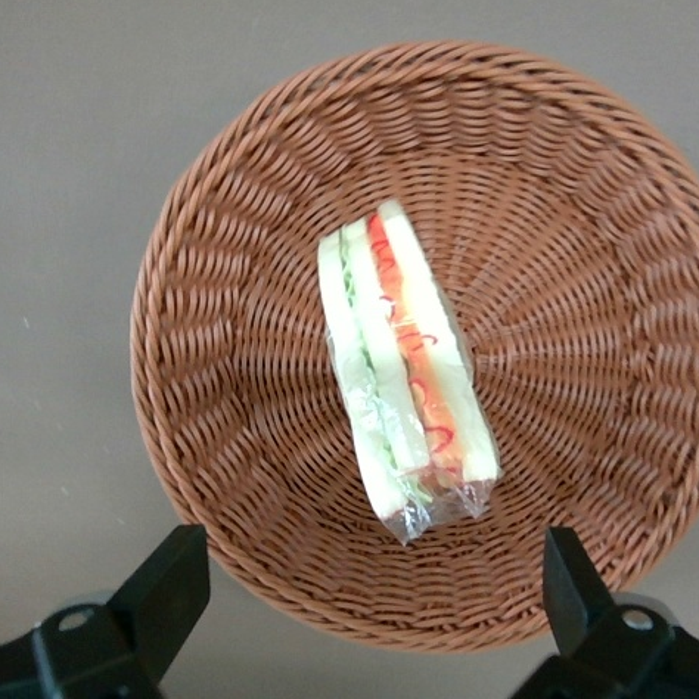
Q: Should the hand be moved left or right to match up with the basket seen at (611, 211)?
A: right
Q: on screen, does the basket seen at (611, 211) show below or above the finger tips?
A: above
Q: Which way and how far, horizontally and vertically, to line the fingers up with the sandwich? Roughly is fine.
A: right by 5 mm; up by 31 mm
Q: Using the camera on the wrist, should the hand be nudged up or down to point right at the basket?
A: up
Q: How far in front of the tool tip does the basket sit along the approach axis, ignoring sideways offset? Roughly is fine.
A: 145 mm
